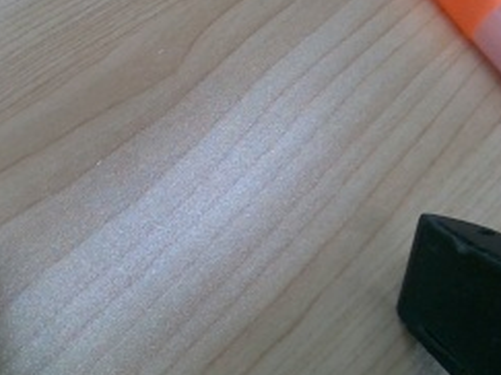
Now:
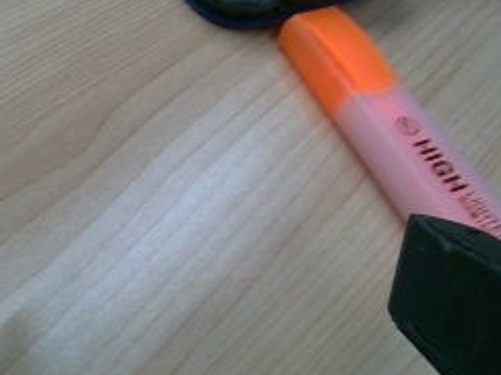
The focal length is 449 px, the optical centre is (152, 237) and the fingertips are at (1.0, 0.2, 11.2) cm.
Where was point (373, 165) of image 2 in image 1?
out of view
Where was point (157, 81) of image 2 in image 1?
out of view
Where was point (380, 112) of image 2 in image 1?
out of view
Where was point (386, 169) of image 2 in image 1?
out of view
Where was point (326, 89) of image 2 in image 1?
[462, 2]
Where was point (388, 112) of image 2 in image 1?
out of view
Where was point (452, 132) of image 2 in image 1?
out of view
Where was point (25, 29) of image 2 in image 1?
out of view
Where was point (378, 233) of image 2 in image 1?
out of view
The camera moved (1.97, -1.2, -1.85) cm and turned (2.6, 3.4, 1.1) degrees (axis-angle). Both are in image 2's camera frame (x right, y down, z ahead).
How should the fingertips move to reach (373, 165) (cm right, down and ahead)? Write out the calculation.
In image 1: out of view, so can't triangulate
Estimated depth ≈ 14.0 cm
Right of the camera = (x − centre x) × depth ÷ focal length = (373 − 152) × 14.0 ÷ 449 = 6.9 cm
Down from the camera = (y − centre y) × depth ÷ focal length = (165 − 237) × 14.0 ÷ 449 = -2.2 cm
Offset = (right, down, depth) − fingertips = (6.9, -2.2, 14.0) − (1.0, 0.2, 11.2) = (5.9, -2.4, 2.8) cm
Between the fingers? no
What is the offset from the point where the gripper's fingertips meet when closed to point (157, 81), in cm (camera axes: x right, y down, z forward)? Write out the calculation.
In image 1: out of view, so can't triangulate
Estimated depth ≈ 15.7 cm
Right of the camera = (x − centre x) × depth ÷ focal length = (157 − 152) × 15.7 ÷ 449 = 0.2 cm
Down from the camera = (y − centre y) × depth ÷ focal length = (81 − 237) × 15.7 ÷ 449 = -5.5 cm
Offset = (right, down, depth) − fingertips = (0.2, -5.5, 15.7) − (1.0, 0.2, 11.2) = (-0.8, -5.7, 4.5) cm
Between the fingers? no
